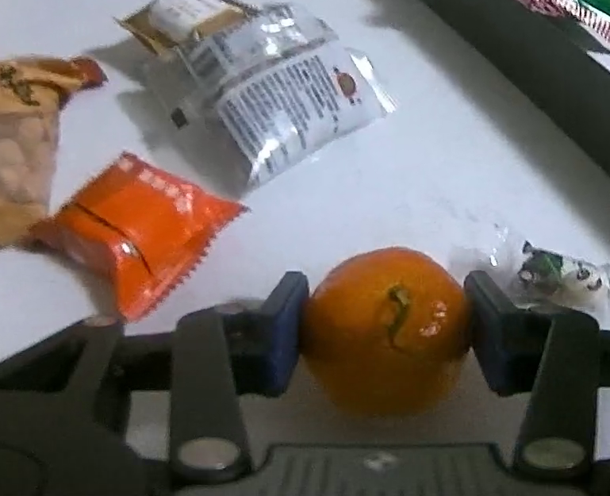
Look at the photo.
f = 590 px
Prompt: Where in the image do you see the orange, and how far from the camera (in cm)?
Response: (386, 332), 12.1cm

